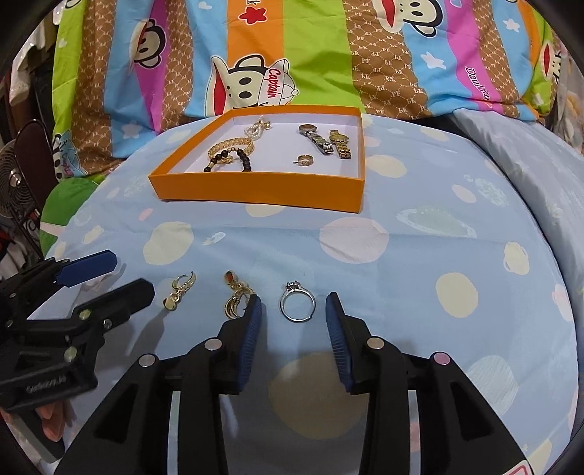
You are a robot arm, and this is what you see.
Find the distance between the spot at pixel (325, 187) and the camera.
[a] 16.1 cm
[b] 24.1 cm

a

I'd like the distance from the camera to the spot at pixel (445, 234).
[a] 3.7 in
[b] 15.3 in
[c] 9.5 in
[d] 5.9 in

d

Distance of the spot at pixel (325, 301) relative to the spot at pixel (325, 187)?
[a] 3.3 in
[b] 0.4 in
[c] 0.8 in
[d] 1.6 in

a

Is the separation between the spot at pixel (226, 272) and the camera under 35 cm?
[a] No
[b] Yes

b

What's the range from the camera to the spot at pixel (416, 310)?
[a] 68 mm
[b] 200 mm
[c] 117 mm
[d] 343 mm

c

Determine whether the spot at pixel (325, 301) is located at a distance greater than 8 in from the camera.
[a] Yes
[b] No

b

